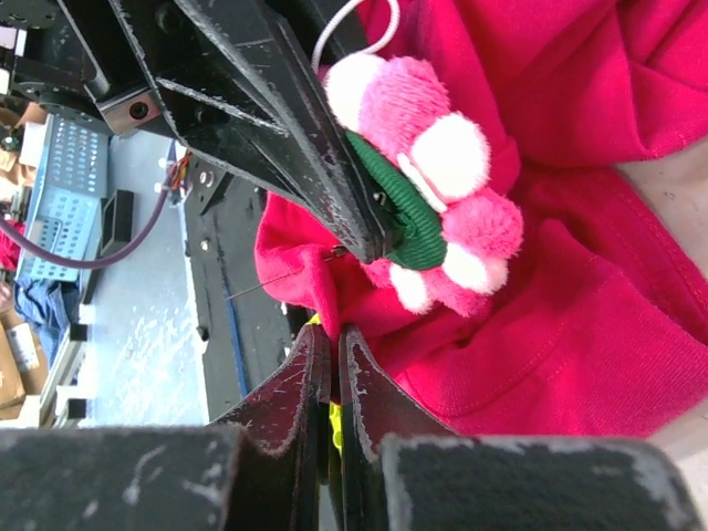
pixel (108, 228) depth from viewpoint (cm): 61.6
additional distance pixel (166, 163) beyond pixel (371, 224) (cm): 38.7
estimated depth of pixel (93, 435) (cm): 3.3
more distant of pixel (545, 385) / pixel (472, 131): pixel (545, 385)
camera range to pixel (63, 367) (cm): 74.5
